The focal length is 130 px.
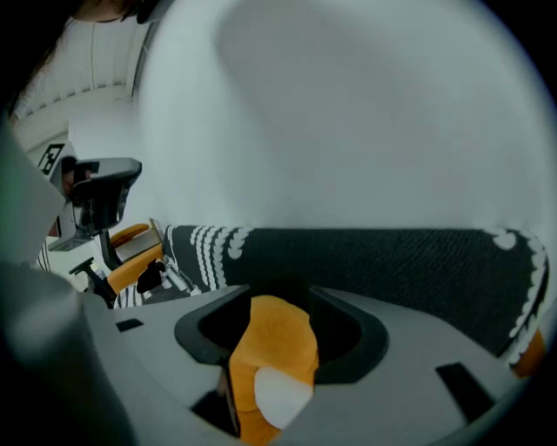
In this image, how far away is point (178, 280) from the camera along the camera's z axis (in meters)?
0.591

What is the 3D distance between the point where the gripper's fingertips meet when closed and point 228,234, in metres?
0.197

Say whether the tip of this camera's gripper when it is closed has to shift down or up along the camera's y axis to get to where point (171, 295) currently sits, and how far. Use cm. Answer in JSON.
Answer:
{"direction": "down", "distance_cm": 30.6}

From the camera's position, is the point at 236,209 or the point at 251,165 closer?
the point at 251,165

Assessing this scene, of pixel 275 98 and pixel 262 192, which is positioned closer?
pixel 275 98

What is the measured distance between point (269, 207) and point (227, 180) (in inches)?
4.87

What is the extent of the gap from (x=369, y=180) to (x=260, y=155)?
0.529ft

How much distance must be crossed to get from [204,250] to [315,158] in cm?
34.5

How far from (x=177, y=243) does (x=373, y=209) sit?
0.766m

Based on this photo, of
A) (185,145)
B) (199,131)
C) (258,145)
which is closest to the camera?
(258,145)

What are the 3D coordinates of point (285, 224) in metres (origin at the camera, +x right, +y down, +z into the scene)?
(0.009, 0.003, 0.222)

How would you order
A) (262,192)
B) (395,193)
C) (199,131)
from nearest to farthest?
1. (395,193)
2. (262,192)
3. (199,131)

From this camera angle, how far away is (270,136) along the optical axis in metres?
0.176

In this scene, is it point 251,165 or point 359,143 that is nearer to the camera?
point 359,143

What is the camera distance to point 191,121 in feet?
0.899

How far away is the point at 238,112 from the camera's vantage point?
0.186 metres

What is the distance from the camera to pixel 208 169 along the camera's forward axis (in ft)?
0.987

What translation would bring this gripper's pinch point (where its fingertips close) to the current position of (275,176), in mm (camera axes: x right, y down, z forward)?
(-1, -124, 93)

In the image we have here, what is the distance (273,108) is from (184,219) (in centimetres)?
59.1

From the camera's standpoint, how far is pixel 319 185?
6.52 inches

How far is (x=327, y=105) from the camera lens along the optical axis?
118 mm

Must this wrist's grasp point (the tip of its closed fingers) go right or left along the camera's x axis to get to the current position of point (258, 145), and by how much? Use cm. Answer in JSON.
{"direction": "left", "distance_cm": 2.7}

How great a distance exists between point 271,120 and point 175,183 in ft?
1.825

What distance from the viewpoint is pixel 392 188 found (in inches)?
4.58

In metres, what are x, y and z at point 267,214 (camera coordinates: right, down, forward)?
(-0.023, -0.014, 0.241)

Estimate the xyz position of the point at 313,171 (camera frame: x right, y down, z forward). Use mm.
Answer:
(43, -66, 162)

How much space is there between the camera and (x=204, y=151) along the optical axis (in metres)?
0.284
